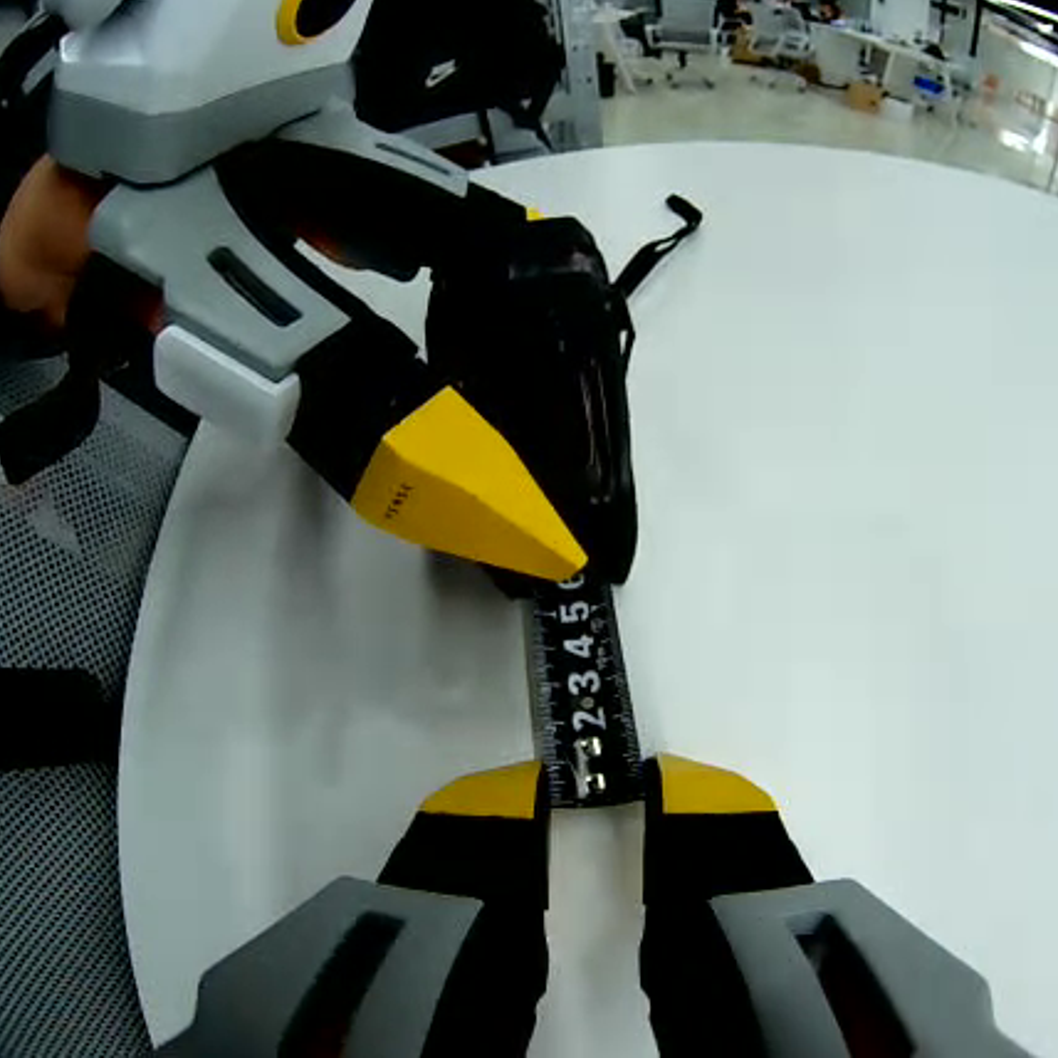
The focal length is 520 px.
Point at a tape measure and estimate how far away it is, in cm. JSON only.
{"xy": [589, 755], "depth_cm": 10.9}
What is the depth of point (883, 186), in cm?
30.8
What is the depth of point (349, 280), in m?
0.294
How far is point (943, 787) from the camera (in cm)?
11.1
